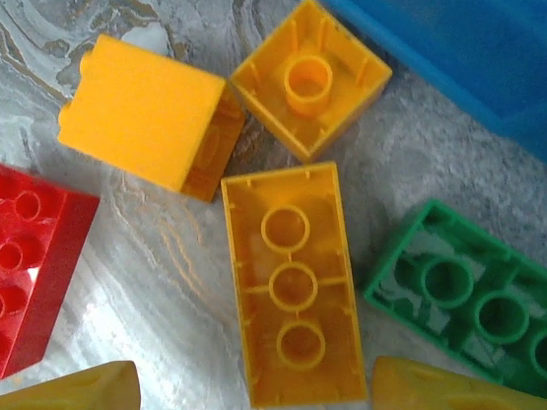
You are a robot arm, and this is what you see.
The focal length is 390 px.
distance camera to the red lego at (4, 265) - 0.12 m
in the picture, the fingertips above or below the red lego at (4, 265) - below
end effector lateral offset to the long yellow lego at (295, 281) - right: 0.01 m
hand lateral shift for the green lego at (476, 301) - right: 0.06 m
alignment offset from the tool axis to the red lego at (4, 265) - left: 0.08 m; up: 0.01 m
